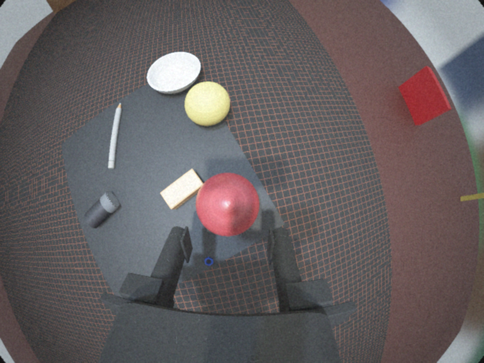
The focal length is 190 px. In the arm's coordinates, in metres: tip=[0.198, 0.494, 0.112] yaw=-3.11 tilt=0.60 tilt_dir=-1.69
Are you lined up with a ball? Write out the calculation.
Ball: pixel (227, 204)
Where the gripper would land, going straight down: (227, 232)
Offset right in the image ≈ 0.000 m
Offset up in the image ≈ 0.026 m
Image right, in the arm's axes = (cos(yaw), sin(yaw)) = (cos(-3.11), sin(-3.11)) = (-1.000, -0.032)
Image up, in the arm's axes = (-sin(yaw), cos(yaw)) = (0.032, -1.000)
Move = offset right · image right + offset up · image up = 0.000 · (-1.000, -0.032) + 0.026 · (0.032, -1.000) = (0.001, -0.026) m
Target = tip + move = (0.198, 0.494) + (0.001, -0.026) = (0.199, 0.468) m
Distance to move = √(0.001² + (-0.026)²) = 0.026 m
Lined up (within 0.02 m)? 0.026 ≥ 0.02, so no
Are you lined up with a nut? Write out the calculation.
Nut: pixel (210, 259)
Where the gripper would land, going straight down: (227, 232)
Offset right in the image ≈ -0.018 m
Offset up in the image ≈ -0.039 m
Image right, in the arm's axes = (cos(yaw), sin(yaw)) = (cos(-3.11), sin(-3.11)) = (-1.000, -0.032)
Image up, in the arm's axes = (-sin(yaw), cos(yaw)) = (0.032, -1.000)
Move = offset right · image right + offset up · image up = -0.018 · (-1.000, -0.032) + (-0.039) · (0.032, -1.000) = (0.017, 0.040) m
Target = tip + move = (0.198, 0.494) + (0.017, 0.040) = (0.215, 0.534) m
Distance to move = √(0.017² + 0.040²) = 0.043 m
Lined up (within 0.02 m)? 0.043 ≥ 0.02, so no
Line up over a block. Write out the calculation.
Block: pixel (181, 190)
Where the gripper would land, going straight down: (227, 232)
Offset right in the image ≈ -0.051 m
Offset up in the image ≈ 0.043 m
Image right, in the arm's axes = (cos(yaw), sin(yaw)) = (cos(-3.11), sin(-3.11)) = (-1.000, -0.032)
Image up, in the arm's axes = (-sin(yaw), cos(yaw)) = (0.032, -1.000)
Move = offset right · image right + offset up · image up = -0.051 · (-1.000, -0.032) + 0.043 · (0.032, -1.000) = (0.052, -0.041) m
Target = tip + move = (0.198, 0.494) + (0.052, -0.041) = (0.250, 0.453) m
Distance to move = √(0.052² + (-0.041)²) = 0.066 m
Lined up before moving (within 0.02 m)? 0.066 ≥ 0.02, so no
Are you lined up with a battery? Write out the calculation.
Battery: pixel (101, 209)
Where the gripper would land, going straight down: (227, 232)
Offset right in the image ≈ -0.159 m
Offset up in the image ≈ 0.014 m
Image right, in the arm's axes = (cos(yaw), sin(yaw)) = (cos(-3.11), sin(-3.11)) = (-1.000, -0.032)
Image up, in the arm's axes = (-sin(yaw), cos(yaw)) = (0.032, -1.000)
Move = offset right · image right + offset up · image up = -0.159 · (-1.000, -0.032) + 0.014 · (0.032, -1.000) = (0.159, -0.009) m
Target = tip + move = (0.198, 0.494) + (0.159, -0.009) = (0.357, 0.485) m
Distance to move = √(0.159² + (-0.009)²) = 0.159 m
Lined up (within 0.02 m)? 0.159 ≥ 0.02, so no
